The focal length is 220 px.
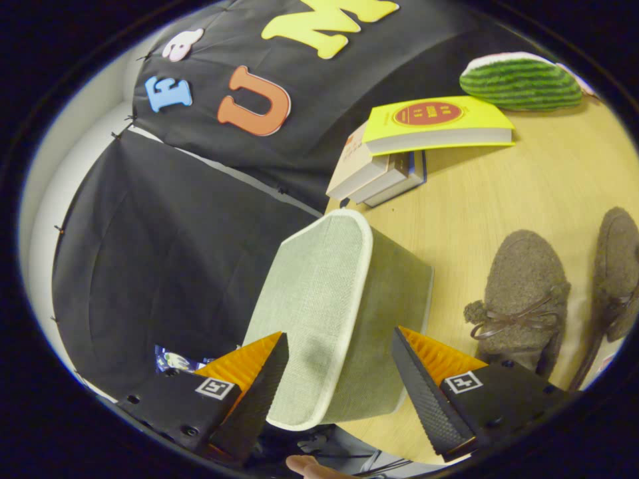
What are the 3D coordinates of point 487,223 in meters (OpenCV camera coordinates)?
(0.223, -0.028, 0.228)

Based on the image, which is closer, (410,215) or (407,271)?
(407,271)

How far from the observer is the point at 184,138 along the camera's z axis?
86.7 cm

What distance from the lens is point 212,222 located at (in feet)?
3.176

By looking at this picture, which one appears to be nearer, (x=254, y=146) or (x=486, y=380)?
(x=486, y=380)

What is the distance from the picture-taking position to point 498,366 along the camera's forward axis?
2.12 inches

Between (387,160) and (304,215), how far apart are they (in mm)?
729

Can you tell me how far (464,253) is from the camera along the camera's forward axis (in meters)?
0.243

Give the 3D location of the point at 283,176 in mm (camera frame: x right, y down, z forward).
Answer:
(-174, -339, 981)

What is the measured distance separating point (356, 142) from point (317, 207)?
0.611m

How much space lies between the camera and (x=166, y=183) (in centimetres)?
90.3

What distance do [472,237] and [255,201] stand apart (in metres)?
0.951

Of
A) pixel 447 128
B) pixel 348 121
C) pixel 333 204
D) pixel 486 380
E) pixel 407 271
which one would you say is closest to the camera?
pixel 486 380

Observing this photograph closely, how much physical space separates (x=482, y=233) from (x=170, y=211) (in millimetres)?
1198

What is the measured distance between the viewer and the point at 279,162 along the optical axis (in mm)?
900

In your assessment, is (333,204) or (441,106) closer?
(441,106)

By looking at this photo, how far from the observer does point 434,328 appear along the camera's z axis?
8.84 inches

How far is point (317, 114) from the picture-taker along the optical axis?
0.627m

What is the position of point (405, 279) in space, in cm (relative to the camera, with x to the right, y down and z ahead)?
(9.3, 4.9, 22.0)

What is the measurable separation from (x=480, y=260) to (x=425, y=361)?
0.202 m

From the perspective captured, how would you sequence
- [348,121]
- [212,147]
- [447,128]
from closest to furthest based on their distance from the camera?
[447,128] → [348,121] → [212,147]

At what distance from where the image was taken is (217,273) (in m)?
0.986

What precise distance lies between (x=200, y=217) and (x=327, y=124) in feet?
2.452
